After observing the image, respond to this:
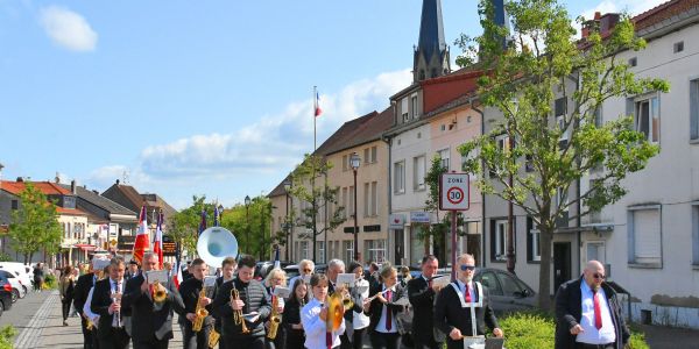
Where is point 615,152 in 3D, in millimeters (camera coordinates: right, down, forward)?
(5381, -436, 19922)

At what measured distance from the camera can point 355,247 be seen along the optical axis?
1817 inches

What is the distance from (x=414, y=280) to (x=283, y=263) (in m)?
29.2

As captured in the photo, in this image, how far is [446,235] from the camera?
3762 cm

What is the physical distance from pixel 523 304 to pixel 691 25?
8.13 meters

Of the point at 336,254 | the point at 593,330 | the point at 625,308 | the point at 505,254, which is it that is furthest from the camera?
the point at 336,254

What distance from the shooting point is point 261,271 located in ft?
82.7

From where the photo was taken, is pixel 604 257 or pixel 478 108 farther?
pixel 478 108

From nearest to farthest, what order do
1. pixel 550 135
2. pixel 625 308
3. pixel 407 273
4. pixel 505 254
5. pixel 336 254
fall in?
pixel 407 273, pixel 550 135, pixel 625 308, pixel 505 254, pixel 336 254

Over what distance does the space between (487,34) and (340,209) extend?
32882 mm

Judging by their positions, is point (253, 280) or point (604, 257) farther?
point (604, 257)

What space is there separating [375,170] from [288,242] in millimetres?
20475

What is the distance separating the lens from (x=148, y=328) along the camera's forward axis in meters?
11.4

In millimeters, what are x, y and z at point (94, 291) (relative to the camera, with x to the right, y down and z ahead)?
(-3275, 1506, 12680)

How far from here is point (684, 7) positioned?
2420 centimetres

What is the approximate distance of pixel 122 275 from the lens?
505 inches

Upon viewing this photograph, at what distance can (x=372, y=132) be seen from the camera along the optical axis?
52875mm

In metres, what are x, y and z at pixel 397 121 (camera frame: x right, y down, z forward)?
(2.32, -2.54, 47.22)

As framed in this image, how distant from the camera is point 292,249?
69375mm

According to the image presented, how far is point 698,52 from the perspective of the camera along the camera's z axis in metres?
22.6

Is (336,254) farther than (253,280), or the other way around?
(336,254)

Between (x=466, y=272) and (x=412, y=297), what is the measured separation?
199cm

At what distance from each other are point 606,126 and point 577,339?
11.6 meters
